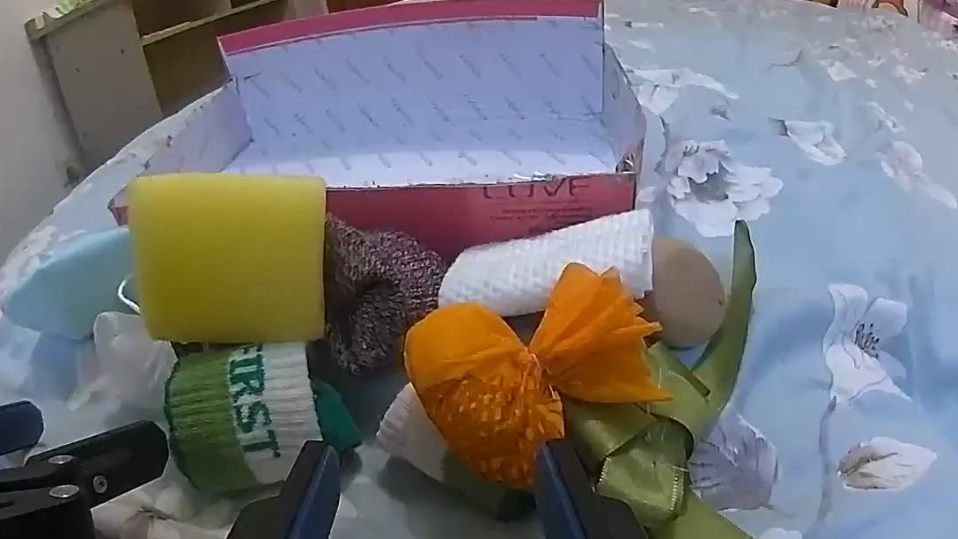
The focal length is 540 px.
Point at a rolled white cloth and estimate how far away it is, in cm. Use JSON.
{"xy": [546, 261], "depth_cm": 18.8}
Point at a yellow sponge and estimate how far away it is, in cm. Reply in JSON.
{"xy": [229, 252], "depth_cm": 16.4}
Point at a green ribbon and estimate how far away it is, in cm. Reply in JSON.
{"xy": [669, 490], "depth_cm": 13.9}
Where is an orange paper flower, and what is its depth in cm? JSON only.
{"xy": [493, 393], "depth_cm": 13.6}
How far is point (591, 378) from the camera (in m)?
0.149
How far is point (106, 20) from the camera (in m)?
1.105
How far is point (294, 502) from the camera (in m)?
0.093
